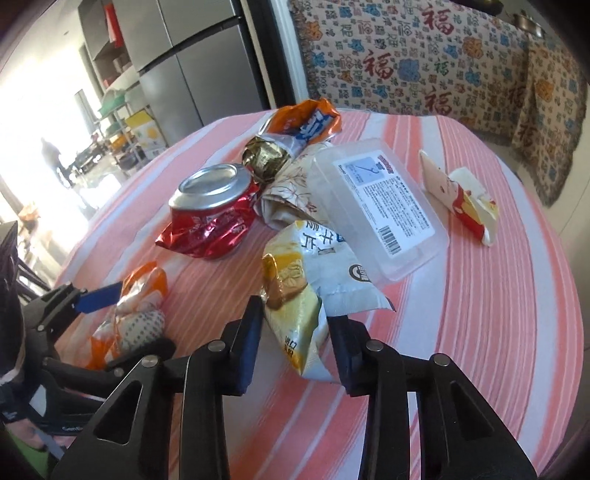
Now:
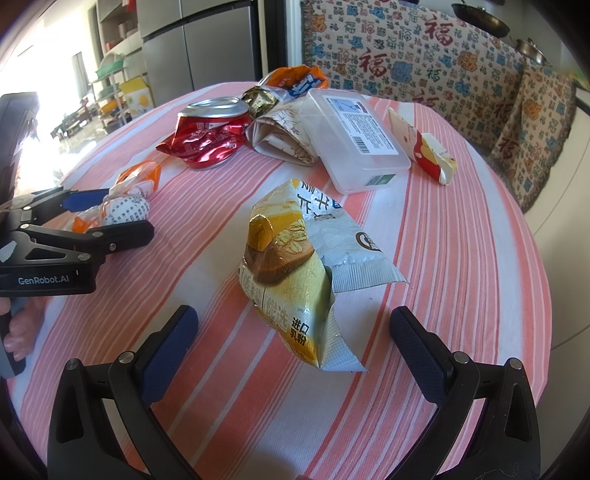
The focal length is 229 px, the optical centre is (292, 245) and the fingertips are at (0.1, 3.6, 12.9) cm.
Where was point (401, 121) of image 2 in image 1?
[437, 169]
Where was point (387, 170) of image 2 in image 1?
[423, 259]
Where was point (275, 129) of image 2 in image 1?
[287, 206]
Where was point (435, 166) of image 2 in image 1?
[478, 225]
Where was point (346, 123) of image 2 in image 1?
[368, 207]
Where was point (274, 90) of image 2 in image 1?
[279, 139]
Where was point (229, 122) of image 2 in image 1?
[230, 205]
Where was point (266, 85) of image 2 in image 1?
[268, 133]
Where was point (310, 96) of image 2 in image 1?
[320, 168]
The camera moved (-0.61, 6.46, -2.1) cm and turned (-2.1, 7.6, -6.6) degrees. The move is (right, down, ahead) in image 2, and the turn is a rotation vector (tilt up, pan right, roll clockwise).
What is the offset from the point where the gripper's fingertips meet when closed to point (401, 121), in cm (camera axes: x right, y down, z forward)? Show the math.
In image 1: (437, 169)
Lens distortion: too large to triangulate
Depth by eye: about 16.7 cm
Right of the camera: about 9.9 cm
Down from the camera: about -11.2 cm
From the fingertips = (right, down, depth) - fingertips = (9.9, -11.2, 16.7) - (0.1, 3.6, 12.9) = (9.8, -14.8, 3.8) cm
Between the fingers? no
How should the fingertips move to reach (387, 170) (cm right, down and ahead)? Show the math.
In image 1: (423, 259)
Lens distortion: too large to triangulate
Depth by eye: about 14.1 cm
Right of the camera: about 6.5 cm
Down from the camera: about -5.1 cm
From the fingertips = (right, down, depth) - fingertips = (6.5, -5.1, 14.1) - (0.1, 3.6, 12.9) = (6.4, -8.7, 1.2) cm
Between the fingers? no
